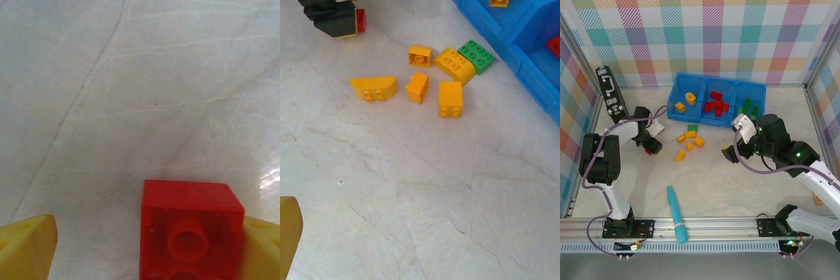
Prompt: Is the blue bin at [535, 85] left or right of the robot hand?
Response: right

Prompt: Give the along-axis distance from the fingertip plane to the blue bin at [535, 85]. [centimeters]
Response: 29.5

